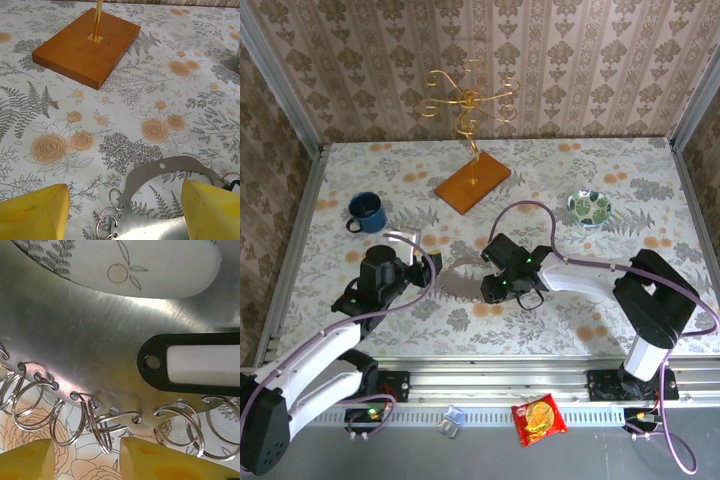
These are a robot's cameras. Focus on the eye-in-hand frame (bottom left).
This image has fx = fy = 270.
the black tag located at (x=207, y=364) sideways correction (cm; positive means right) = 4
